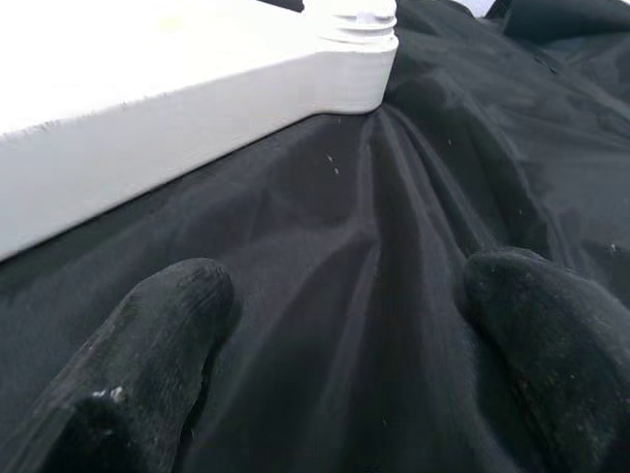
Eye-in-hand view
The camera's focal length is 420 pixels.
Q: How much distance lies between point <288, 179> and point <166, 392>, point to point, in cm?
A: 9.3 centimetres
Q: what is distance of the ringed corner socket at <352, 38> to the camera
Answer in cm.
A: 17.1 centimetres
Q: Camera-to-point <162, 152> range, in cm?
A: 12.8 centimetres
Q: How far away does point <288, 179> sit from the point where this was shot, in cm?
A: 14.5 centimetres
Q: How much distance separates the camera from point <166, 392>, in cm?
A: 6.5 centimetres
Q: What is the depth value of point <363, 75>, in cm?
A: 17.9 centimetres
